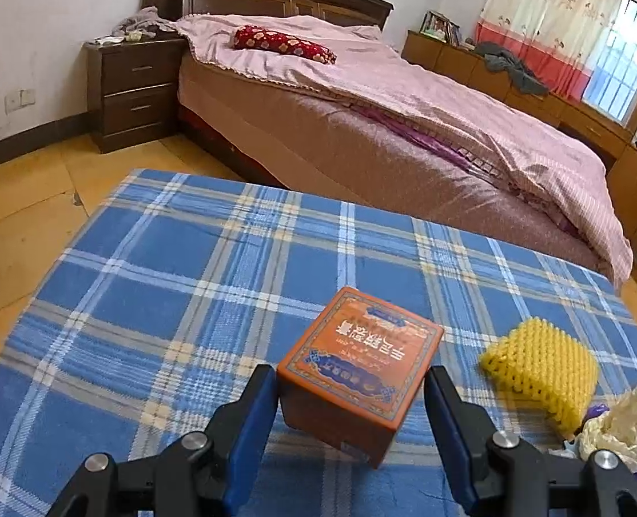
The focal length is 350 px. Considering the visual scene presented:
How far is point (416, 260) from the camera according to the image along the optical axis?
269mm

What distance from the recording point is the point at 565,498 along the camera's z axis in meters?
0.05

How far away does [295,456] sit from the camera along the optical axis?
13.7cm

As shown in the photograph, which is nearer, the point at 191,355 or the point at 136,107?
the point at 191,355

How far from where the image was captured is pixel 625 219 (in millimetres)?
1997

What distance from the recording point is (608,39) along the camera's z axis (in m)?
1.92

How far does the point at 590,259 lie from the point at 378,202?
22.58 inches

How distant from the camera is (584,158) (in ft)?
4.08

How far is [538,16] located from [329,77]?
2.83m

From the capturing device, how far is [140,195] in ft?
0.86

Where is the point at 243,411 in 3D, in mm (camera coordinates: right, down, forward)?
(-21, 41, 88)

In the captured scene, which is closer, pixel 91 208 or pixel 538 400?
pixel 538 400

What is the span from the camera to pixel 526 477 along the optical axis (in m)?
0.05

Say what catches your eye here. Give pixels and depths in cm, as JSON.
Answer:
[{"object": "orange box", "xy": [359, 365], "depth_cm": 10.9}, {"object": "blue plaid desk", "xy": [159, 277], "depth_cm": 20.1}]

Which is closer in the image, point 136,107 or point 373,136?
point 373,136

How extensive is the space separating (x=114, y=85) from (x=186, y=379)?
1.57 meters

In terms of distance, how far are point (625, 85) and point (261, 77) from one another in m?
3.36

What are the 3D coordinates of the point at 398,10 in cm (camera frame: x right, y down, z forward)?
(65.8, -230.9, 259.7)
